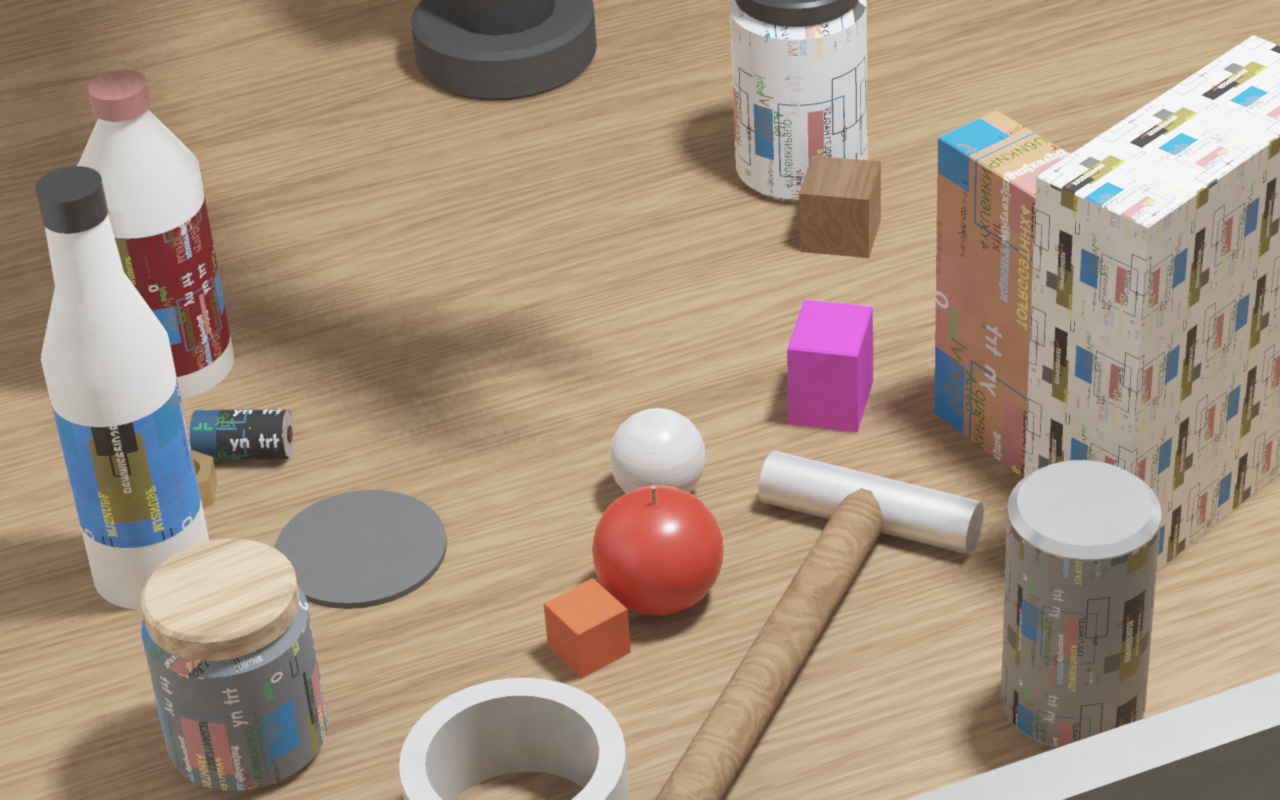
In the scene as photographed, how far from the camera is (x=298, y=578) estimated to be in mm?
1342

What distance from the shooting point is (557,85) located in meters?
1.703

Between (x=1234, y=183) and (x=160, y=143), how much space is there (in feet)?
1.804

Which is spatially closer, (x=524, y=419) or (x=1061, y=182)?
(x=1061, y=182)

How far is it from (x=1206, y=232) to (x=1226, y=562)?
0.192 m

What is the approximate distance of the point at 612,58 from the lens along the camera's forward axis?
173.4 cm

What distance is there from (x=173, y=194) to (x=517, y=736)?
0.367 metres

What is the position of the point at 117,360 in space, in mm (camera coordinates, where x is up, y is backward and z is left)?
(18, -1251, 242)

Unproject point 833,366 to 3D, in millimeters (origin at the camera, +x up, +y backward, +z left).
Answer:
(17, -1392, -100)

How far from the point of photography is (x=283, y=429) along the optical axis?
1409 mm

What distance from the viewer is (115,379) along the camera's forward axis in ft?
4.110

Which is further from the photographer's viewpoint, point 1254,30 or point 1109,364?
point 1254,30

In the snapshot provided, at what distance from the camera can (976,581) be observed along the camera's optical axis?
1318 millimetres

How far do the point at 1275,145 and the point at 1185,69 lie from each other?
0.475 m

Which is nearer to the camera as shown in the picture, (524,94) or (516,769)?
(516,769)

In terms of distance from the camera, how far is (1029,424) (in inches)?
50.79

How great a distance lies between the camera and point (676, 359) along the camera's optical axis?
147.5cm
